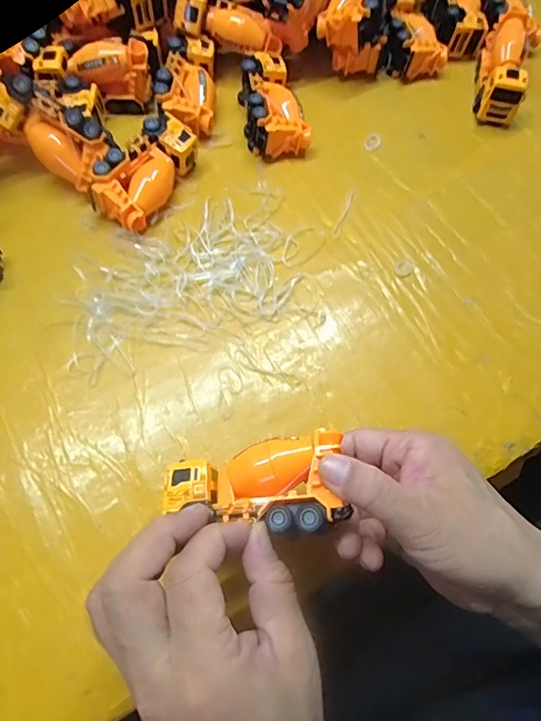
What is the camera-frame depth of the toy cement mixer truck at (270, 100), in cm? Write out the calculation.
Edges: (247, 56), (286, 157)
Actual size parallel to the image plane ~ 10.2 cm
Apparent size = sqrt((286 - 247)**2 + (157 - 56)**2) = 108 px
Focal length ~ 490 px
Depth = focal length * actual size / apparent size = 490 * 10.2 / 108 = 46.3 cm
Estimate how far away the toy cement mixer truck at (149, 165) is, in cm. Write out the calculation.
Edges: (185, 124), (104, 217)
Actual size parallel to the image plane ~ 10.6 cm
Apparent size = sqrt((185 - 104)**2 + (217 - 124)**2) = 123 px
Depth = focal length * actual size / apparent size = 490 * 10.6 / 123 = 42.2 cm
